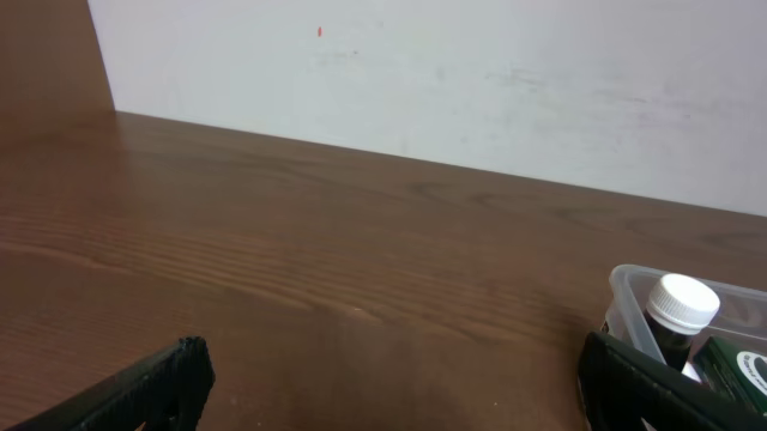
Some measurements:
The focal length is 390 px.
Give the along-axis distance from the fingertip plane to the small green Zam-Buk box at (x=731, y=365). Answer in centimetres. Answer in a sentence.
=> For the fingertips to be even with the small green Zam-Buk box at (x=731, y=365), the arm must advance 10 centimetres.
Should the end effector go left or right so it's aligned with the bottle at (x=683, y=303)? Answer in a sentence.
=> Relative to my fingers, the bottle at (x=683, y=303) is on my right.
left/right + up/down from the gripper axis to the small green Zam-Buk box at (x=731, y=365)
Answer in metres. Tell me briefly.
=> Move 0.21 metres right and 0.11 metres down.
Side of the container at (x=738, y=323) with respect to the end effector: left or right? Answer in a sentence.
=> Relative to the gripper, the container at (x=738, y=323) is on the right.
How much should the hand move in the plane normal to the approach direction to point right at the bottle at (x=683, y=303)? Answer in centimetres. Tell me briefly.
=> The gripper should go 16 centimetres right and 6 centimetres down.
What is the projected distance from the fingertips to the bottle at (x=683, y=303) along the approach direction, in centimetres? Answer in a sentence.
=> Along the tool axis, the bottle at (x=683, y=303) sits beyond the tool tip by 9 centimetres.
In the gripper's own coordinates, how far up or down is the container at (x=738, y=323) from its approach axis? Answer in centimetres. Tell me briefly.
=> Move 11 centimetres down.
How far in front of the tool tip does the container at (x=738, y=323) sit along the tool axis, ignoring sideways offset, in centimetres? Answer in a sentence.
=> Ignoring sideways offset, the container at (x=738, y=323) is ahead of the fingertips along the gripper's pointing direction by 13 centimetres.
